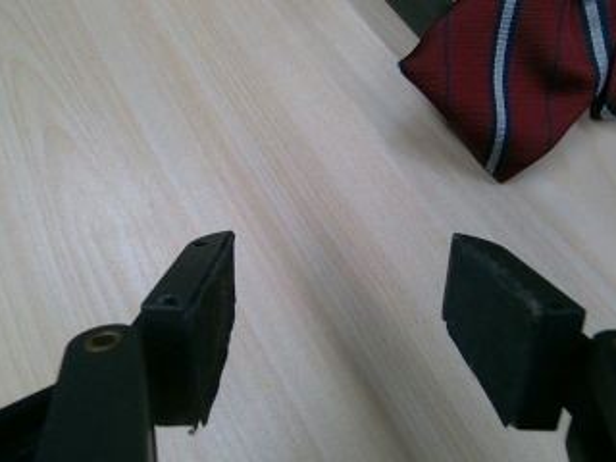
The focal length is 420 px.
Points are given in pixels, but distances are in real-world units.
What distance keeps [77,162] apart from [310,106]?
0.106 meters

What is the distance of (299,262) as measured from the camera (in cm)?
16.4

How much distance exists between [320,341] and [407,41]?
132 millimetres

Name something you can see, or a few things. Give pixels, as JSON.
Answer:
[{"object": "red tie", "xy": [516, 79]}]

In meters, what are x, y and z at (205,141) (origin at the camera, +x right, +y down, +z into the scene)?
(-0.044, -0.039, 0.179)

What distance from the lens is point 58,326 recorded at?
0.548ft

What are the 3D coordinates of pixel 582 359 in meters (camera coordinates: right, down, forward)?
(0.045, 0.021, 0.069)

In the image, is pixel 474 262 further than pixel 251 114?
No

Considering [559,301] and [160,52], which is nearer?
[559,301]

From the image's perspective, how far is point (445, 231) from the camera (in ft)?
0.531

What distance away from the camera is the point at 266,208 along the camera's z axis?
17.0cm

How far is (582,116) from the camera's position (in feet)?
0.549

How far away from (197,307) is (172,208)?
111 millimetres

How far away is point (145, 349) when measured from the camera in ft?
0.226

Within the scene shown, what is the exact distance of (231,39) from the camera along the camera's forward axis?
19.0 cm

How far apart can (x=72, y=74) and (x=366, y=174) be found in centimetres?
14.6

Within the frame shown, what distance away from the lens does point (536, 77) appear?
148 millimetres

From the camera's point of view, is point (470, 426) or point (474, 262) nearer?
point (474, 262)
